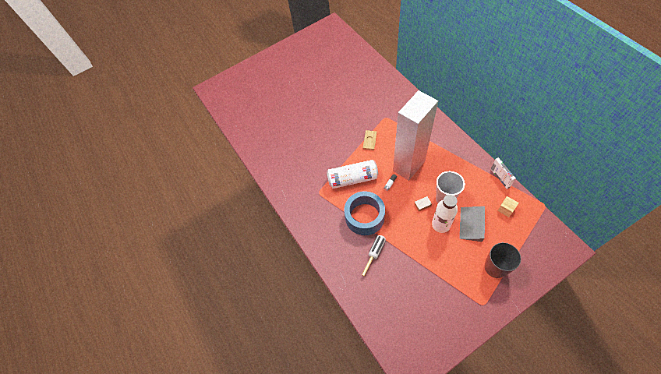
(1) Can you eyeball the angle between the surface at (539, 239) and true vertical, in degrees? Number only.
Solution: 90
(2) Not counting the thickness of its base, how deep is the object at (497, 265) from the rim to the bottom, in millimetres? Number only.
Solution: 74
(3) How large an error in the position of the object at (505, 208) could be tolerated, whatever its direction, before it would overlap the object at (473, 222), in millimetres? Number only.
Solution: 36
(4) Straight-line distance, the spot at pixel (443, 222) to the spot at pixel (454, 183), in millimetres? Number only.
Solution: 121
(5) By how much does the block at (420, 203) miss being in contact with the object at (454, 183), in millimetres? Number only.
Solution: 17
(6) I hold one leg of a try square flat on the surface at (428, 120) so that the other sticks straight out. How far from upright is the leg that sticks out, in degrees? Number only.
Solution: 90
